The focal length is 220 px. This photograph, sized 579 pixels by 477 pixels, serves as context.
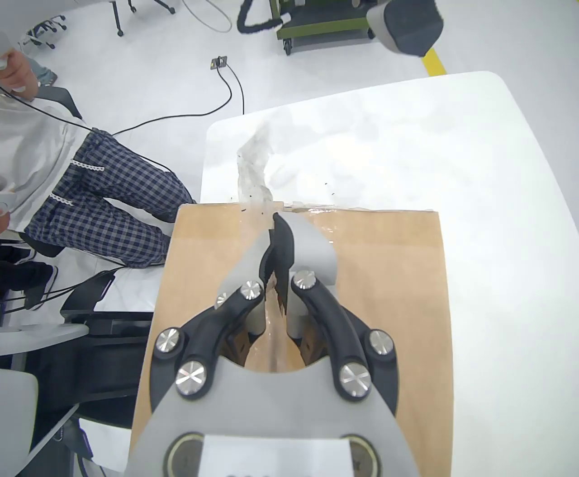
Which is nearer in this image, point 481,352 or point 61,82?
point 481,352

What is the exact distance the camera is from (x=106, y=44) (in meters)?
1.84

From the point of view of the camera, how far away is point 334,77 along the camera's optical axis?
1.24 meters

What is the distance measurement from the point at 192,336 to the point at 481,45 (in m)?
1.92

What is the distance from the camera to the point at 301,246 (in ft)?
0.30

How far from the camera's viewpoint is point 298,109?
449mm

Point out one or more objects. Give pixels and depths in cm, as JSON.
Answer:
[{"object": "box", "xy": [385, 293], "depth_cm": 15.4}, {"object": "table", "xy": [452, 157], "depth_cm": 33.9}]

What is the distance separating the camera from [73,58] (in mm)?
1911

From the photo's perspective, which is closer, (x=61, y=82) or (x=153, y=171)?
(x=153, y=171)

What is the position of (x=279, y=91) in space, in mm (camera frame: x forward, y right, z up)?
(1275, -2, 822)

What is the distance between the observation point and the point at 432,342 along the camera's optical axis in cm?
14.0

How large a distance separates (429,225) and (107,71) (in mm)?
2534

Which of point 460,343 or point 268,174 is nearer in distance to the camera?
point 460,343

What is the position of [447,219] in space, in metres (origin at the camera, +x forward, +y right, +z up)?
(0.313, 0.254, 0.013)

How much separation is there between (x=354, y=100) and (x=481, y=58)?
1.37 m

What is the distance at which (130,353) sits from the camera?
617 mm

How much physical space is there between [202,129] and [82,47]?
2.04m

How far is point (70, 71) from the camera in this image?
184.3 cm
